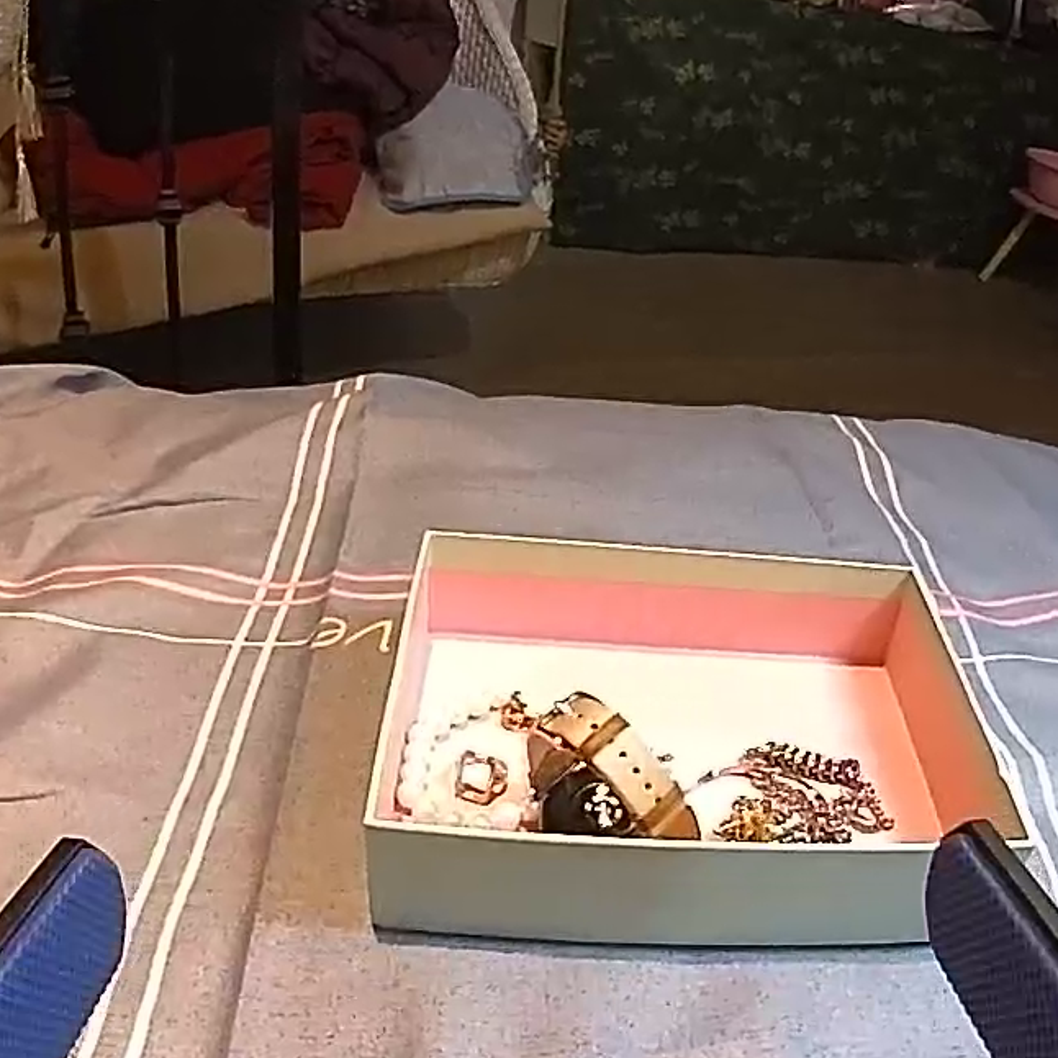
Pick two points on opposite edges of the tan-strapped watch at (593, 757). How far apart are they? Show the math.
Real size ~ 4.9 cm
Opposite edges: (531, 731), (684, 796)
Size in pixels = sqrt((684 - 531)**2 + (796 - 731)**2) = 166 px
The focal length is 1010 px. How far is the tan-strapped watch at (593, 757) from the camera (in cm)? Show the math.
Distance from the camera = focal length * real size / size in pixels = 1010 * 4.9 / 166 = 29.8 cm
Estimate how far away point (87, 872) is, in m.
0.092
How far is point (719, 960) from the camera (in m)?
0.286
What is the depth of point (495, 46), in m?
1.791
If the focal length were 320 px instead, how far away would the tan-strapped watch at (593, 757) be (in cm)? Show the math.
Distance from the camera = focal length * real size / size in pixels = 320 * 4.9 / 166 = 9.4 cm
